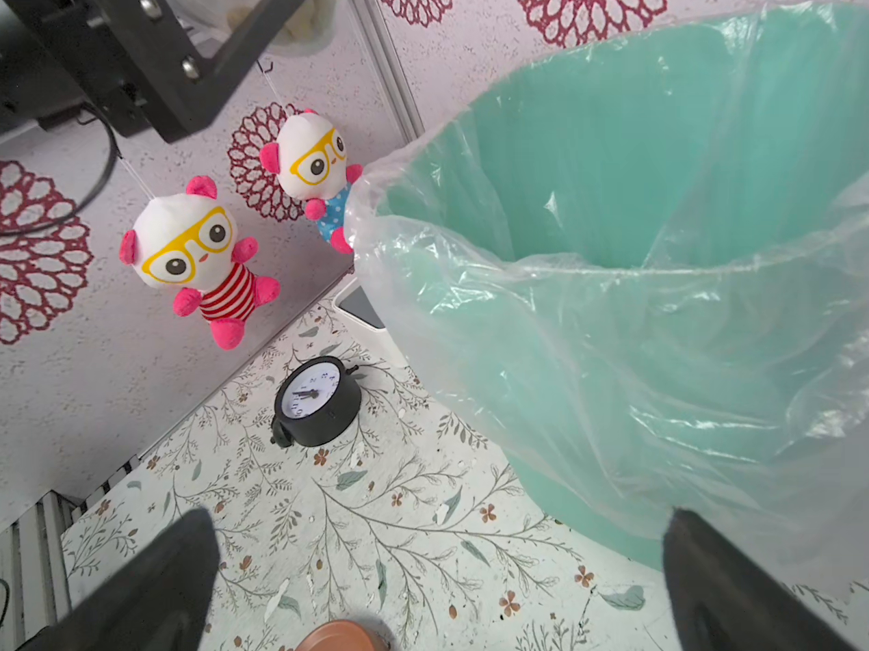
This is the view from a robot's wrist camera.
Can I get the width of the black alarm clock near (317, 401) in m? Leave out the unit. 0.10
